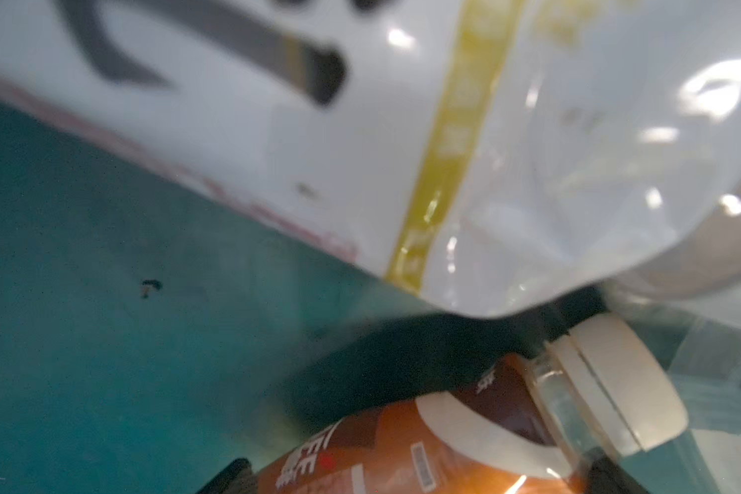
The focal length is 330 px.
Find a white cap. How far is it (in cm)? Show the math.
Position in the image: (619, 379)
Opposite edges: (586, 404), (658, 363)
Span in the image = √((658 - 586)² + (404 - 363)²) = 83 px
Physical span ≈ 2.0 cm
Depth = focal length × physical span / span in the image = 330 × 2.0 / 83 = 8.0 cm
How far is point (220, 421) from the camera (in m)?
0.148
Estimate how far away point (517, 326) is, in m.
0.102
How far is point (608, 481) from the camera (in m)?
0.081
